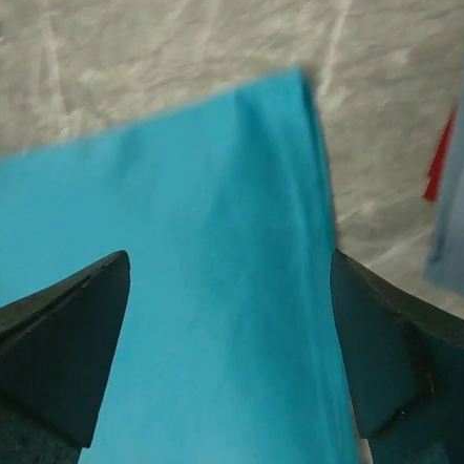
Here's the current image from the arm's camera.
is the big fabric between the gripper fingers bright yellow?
no, it's a teal blue.
Tell me the sideways distance I'd have to cover to line up with the cloth located at x=213, y=308. Tell me briefly.
Approximately 13 mm left.
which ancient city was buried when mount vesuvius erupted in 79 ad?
pompeii
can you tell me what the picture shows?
a blue cloth lies on a mottled grey-beige surface between two dark gripper fingers, with bits of something red and something greyish-blue at the right edge.
How much more must the gripper move forward for its fingers to be level with the cloth located at x=213, y=308? Tell me briefly.
The cloth located at x=213, y=308: 36 mm.
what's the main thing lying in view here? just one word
cloth
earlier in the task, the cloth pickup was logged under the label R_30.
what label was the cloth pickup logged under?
it was logged under R_30.
